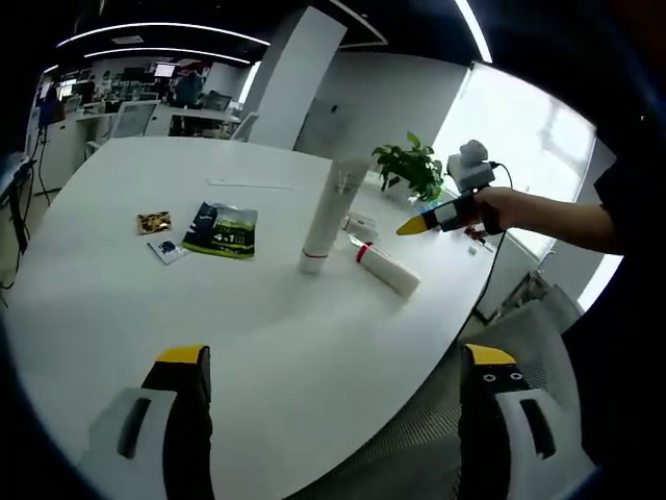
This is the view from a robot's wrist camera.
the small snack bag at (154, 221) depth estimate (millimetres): 272
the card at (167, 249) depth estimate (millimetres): 246
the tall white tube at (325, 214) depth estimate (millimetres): 293
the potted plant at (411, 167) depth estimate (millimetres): 960
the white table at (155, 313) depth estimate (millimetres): 171
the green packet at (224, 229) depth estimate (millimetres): 337
